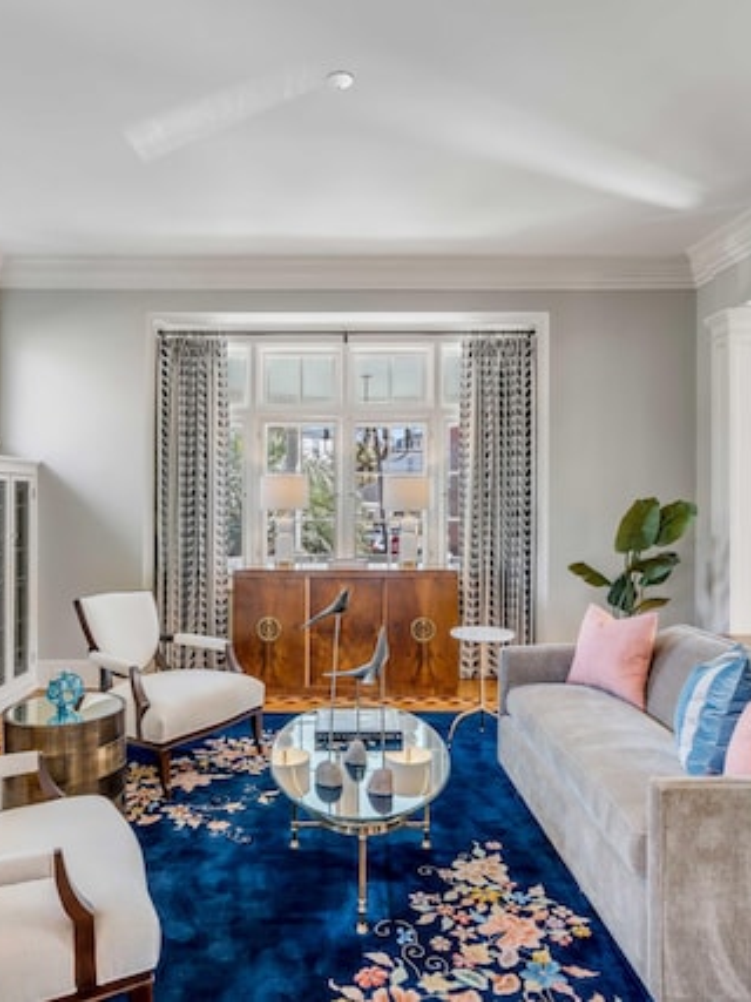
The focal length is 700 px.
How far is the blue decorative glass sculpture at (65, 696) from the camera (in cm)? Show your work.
Endpoints: (65, 670), (65, 722)
Actual span ≈ 21.3 cm
Apparent span = 722 - 670 = 52 px
Distance from the camera = focal length · actual span / apparent span = 700 · 21.3 / 52 = 286.7 cm
